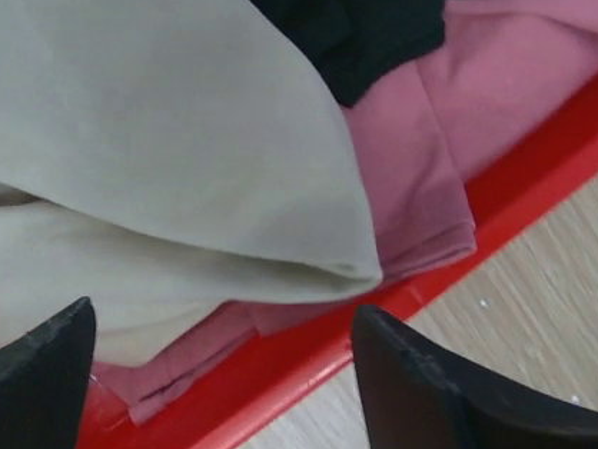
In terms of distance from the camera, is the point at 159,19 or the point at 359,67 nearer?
the point at 159,19

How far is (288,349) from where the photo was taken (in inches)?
9.70

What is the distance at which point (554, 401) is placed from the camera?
3.53 inches

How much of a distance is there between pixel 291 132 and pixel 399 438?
0.10m

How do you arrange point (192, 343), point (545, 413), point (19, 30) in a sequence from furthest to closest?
point (192, 343) > point (19, 30) > point (545, 413)

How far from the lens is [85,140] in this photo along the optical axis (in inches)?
7.36

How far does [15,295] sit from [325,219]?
0.13 m

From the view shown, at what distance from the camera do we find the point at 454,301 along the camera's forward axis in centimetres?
31.8

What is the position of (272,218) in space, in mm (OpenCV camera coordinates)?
(-9, -2, 188)

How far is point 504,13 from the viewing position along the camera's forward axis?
0.24 metres

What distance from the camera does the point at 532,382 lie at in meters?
0.33

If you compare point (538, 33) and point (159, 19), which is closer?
point (159, 19)

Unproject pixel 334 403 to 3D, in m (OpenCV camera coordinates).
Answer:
(0.019, 0.101, 0.315)

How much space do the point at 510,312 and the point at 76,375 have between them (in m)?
0.26

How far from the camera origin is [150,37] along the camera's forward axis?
0.17m

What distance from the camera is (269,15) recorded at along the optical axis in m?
0.24

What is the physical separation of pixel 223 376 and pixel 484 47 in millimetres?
184

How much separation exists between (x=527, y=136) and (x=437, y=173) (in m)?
0.04

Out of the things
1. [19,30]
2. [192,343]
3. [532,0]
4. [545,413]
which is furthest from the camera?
[192,343]

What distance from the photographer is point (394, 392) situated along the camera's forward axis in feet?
0.38

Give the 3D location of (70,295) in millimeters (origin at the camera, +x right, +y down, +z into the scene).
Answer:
(-92, 29, 218)

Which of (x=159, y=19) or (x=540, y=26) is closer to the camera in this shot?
(x=159, y=19)

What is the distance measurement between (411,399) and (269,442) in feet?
0.75
